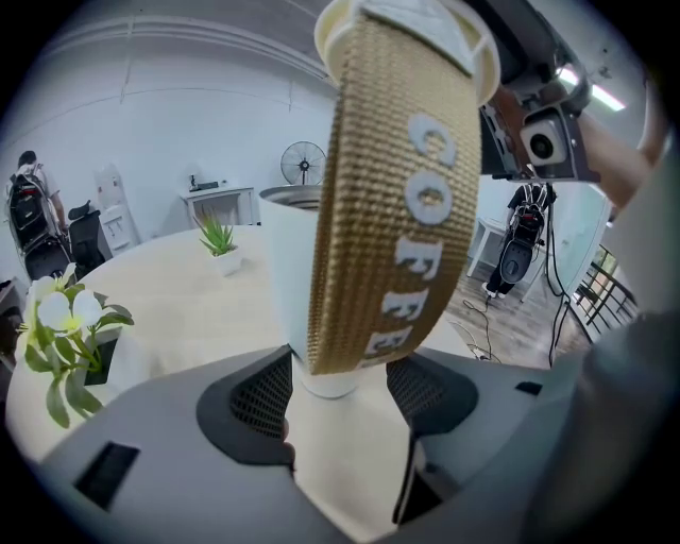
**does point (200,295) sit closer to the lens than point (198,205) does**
Yes.

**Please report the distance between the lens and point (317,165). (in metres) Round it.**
2.6 metres.

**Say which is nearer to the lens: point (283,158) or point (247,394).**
Point (247,394).

